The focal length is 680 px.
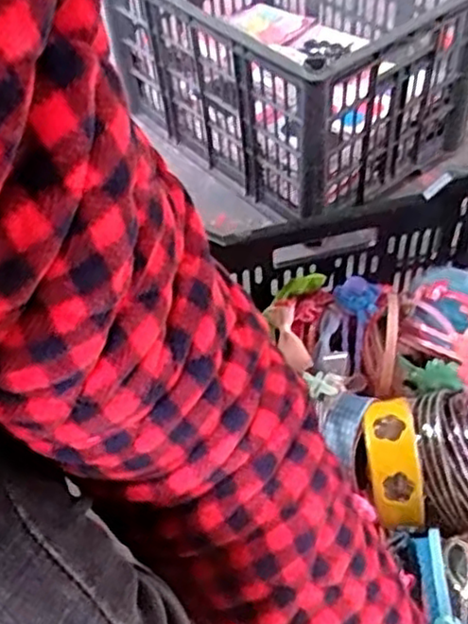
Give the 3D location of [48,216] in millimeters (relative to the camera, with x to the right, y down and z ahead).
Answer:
(-49, -25, 179)

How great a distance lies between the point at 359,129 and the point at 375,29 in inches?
11.73

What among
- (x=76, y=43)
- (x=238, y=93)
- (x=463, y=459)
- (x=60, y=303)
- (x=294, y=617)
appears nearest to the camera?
(x=76, y=43)

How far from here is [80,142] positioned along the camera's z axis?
0.175 metres

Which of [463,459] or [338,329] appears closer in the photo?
[463,459]

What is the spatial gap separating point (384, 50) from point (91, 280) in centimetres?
68.2

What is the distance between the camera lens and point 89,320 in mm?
206

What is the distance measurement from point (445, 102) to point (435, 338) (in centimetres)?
45.8

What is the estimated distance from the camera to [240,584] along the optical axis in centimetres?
31.5

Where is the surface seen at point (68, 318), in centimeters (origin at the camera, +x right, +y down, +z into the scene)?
(-4.9, 0.2, 20.2)

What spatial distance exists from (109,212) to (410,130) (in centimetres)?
85.6

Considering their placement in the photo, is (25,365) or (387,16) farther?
(387,16)

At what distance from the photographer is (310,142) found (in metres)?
0.845

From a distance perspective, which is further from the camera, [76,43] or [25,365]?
[25,365]

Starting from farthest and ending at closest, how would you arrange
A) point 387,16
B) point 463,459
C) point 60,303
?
1. point 387,16
2. point 463,459
3. point 60,303

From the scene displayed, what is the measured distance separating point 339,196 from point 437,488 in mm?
480

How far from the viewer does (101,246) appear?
0.636 feet

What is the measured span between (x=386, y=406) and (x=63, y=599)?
0.437 m

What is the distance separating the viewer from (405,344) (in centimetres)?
75.2

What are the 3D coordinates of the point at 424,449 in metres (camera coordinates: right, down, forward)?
(0.169, 0.121, 0.602)

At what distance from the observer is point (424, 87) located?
0.915 metres

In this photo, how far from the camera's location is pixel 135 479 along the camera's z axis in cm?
28.7

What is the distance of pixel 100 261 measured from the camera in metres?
0.197
